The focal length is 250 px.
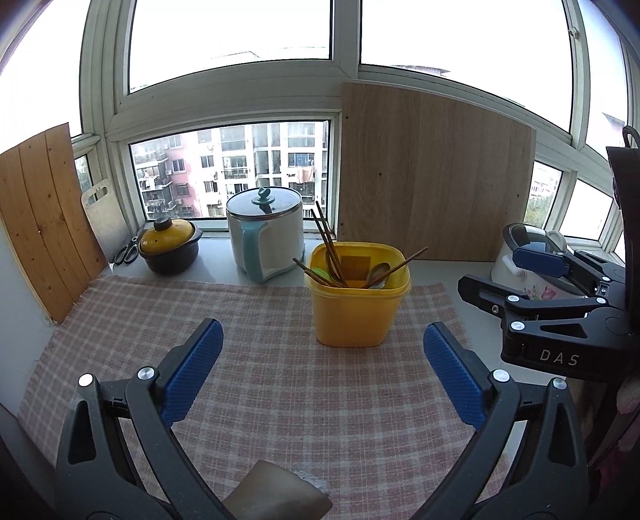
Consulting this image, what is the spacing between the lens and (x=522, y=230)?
1.522 feet

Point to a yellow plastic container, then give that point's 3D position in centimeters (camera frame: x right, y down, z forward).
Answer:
(354,310), at (4.5, 7.7, 32.1)

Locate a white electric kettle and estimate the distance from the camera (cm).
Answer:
[266,234], 46.3 cm

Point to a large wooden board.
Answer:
(432, 176)

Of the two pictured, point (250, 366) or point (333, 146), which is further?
point (333, 146)

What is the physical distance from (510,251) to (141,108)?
95.7cm

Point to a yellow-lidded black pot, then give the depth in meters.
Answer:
[170, 250], 0.478 meters

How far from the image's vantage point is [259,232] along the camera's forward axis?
44.1 centimetres

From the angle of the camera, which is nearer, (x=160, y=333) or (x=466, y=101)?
(x=160, y=333)

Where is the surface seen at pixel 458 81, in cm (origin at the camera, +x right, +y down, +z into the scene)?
(37.4, -46.6, 46.9)

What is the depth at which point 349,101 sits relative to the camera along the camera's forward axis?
448 mm

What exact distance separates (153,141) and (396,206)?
0.716 metres

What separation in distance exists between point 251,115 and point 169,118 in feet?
0.731

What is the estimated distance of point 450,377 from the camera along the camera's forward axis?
0.080m

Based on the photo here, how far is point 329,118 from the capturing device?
0.526 m

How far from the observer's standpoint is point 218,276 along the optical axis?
532mm

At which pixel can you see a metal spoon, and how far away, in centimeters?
[377,272], 39.7 centimeters

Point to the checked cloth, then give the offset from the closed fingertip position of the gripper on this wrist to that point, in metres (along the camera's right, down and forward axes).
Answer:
(248, 360), offset (-0.116, 0.139, 0.228)

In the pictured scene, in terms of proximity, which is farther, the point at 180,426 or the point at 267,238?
the point at 267,238

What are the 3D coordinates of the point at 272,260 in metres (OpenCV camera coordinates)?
(-0.100, 0.015, 0.502)

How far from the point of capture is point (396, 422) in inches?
10.72

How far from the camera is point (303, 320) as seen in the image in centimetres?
43.6

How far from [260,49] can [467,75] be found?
55.1cm
